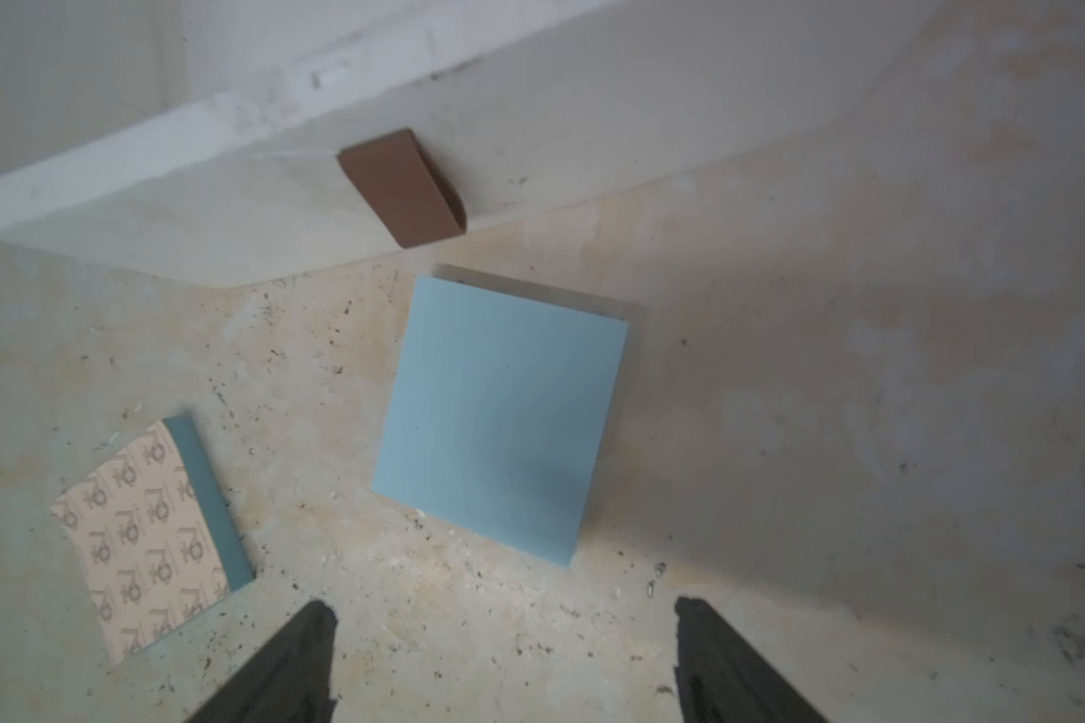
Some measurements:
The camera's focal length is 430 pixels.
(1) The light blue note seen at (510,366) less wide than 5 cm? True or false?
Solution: False.
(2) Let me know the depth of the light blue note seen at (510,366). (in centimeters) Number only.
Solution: 14.2
